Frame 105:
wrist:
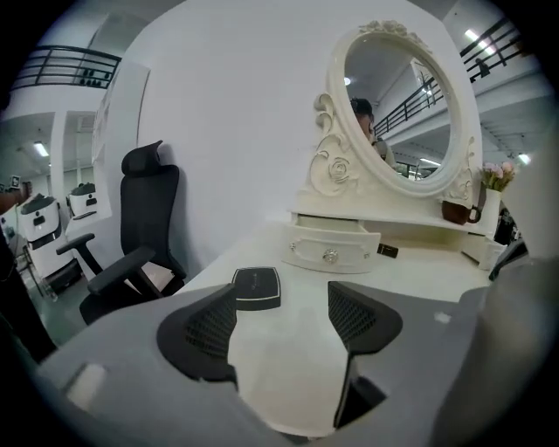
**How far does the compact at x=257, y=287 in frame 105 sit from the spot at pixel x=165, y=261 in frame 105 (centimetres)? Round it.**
64

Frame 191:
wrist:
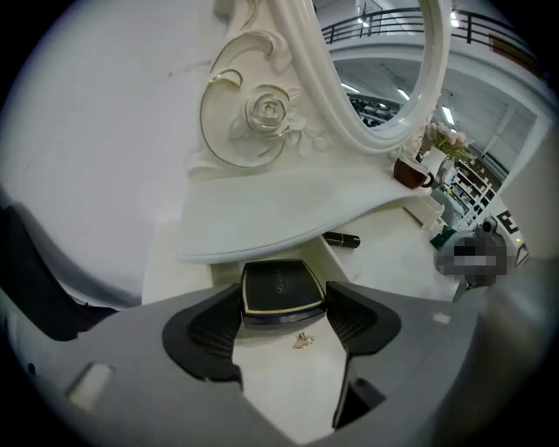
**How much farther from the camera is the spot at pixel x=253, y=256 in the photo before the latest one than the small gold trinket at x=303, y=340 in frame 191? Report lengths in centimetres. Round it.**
13

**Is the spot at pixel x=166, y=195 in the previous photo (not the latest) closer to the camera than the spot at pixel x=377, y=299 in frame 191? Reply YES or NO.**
NO

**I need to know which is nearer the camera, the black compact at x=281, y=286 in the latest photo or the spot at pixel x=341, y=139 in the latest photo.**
black compact at x=281, y=286 in the latest photo

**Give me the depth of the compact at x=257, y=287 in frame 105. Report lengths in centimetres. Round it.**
16

